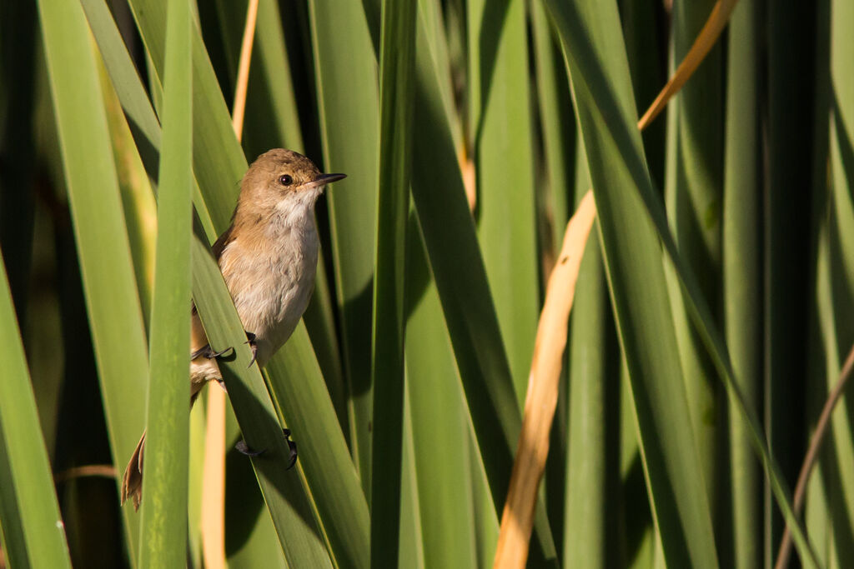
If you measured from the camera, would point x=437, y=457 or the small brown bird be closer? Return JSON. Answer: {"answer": "point x=437, y=457"}
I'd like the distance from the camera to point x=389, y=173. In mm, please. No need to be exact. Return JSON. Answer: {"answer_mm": 252}
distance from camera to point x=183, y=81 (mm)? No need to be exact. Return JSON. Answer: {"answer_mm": 235}
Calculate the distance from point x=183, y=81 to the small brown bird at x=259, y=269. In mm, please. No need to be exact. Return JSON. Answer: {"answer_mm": 149}
